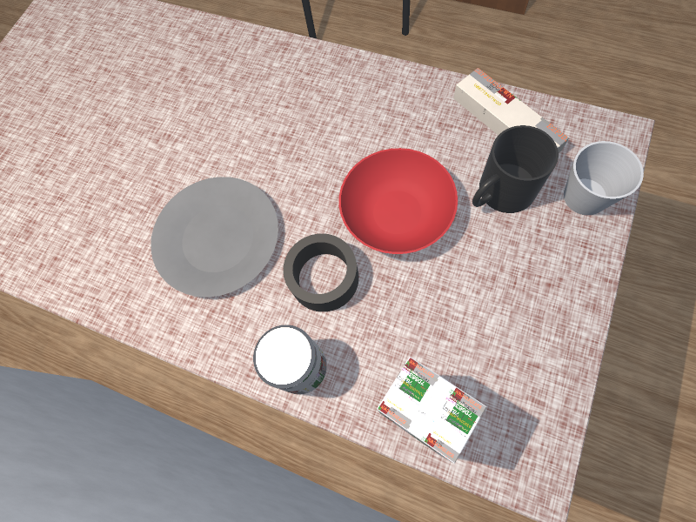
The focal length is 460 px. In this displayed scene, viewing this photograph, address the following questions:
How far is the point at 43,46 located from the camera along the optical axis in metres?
0.894

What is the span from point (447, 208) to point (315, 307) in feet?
0.782

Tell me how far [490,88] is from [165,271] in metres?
0.577

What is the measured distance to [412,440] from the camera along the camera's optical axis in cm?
59.3

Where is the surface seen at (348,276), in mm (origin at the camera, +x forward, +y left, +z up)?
(626, -1, -21)

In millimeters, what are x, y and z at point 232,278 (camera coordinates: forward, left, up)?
(679, 171, -26)

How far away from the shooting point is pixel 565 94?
5.681 ft

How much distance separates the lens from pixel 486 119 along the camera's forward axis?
0.731 meters

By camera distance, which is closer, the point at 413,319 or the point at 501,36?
the point at 413,319

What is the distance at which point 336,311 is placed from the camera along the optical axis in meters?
0.660

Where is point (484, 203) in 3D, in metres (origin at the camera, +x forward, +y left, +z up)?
(0.668, -0.198, 0.084)

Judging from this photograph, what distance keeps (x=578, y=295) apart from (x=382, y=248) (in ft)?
0.919

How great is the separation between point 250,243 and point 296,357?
23.9cm

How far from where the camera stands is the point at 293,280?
0.631m

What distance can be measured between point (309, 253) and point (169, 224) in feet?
0.762

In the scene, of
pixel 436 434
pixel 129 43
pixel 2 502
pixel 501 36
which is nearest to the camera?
pixel 436 434

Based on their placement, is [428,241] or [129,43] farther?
[129,43]

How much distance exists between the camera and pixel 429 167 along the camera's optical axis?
27.04 inches

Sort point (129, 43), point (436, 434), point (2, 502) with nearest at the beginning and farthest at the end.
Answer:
point (436, 434) < point (2, 502) < point (129, 43)

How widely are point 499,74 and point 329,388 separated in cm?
159.8

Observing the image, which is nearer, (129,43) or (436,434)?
(436,434)

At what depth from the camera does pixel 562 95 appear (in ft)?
5.681

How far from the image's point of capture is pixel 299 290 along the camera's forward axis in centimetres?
62.6
